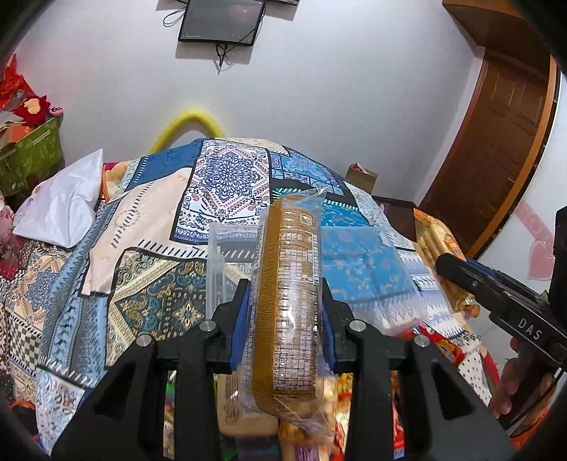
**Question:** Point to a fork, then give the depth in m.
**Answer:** no fork in this image

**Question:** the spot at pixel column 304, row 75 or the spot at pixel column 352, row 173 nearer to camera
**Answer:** the spot at pixel column 304, row 75

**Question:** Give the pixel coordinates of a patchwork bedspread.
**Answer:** column 160, row 248

